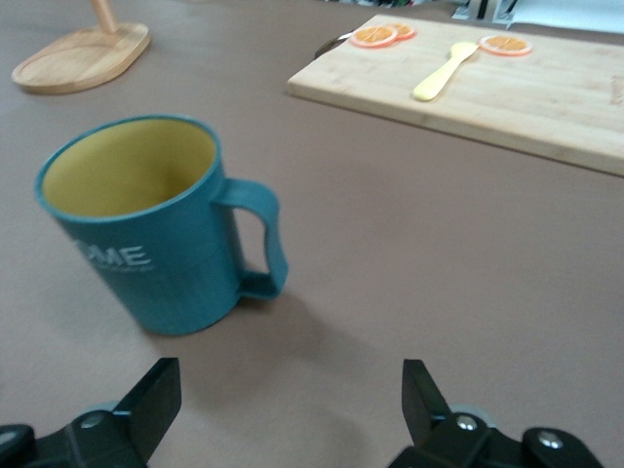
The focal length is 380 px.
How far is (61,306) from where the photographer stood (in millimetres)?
237

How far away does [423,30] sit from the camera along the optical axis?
48.9 centimetres

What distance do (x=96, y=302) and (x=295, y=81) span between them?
291mm

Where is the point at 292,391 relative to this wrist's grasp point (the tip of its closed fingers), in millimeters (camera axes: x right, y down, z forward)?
(-1, 16, 29)

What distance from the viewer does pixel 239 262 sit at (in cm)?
21.9

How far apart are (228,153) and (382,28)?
0.285m

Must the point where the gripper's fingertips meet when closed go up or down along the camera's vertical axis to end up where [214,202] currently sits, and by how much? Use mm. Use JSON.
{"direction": "up", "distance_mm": 78}

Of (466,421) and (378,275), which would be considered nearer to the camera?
(466,421)

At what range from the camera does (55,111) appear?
415 millimetres

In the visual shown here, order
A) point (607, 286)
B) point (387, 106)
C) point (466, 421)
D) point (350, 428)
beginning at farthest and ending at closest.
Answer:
point (387, 106) > point (607, 286) > point (350, 428) > point (466, 421)

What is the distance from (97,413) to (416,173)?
0.272m

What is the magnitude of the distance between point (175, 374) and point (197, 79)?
1.320ft

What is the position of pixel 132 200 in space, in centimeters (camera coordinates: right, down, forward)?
(-11.0, -2.3, 22.6)

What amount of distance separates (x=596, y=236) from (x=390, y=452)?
205mm

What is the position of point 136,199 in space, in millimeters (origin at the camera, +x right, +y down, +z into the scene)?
(-108, -24, 228)

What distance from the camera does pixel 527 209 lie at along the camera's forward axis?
277 millimetres

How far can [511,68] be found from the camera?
15.83 inches

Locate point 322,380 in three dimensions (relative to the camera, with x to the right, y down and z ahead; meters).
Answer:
(0.004, 0.074, 0.197)

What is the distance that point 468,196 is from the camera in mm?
289

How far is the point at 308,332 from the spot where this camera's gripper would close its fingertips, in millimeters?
53

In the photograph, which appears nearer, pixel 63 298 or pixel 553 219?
pixel 63 298

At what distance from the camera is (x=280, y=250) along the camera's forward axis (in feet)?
0.664

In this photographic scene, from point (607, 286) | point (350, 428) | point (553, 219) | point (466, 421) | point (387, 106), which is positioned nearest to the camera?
point (466, 421)

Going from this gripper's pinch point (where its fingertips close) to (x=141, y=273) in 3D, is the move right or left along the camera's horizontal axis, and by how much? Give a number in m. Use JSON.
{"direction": "left", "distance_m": 0.069}

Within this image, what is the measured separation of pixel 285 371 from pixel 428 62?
374 millimetres

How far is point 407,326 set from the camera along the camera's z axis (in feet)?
0.709

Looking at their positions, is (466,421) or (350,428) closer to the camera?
(466,421)
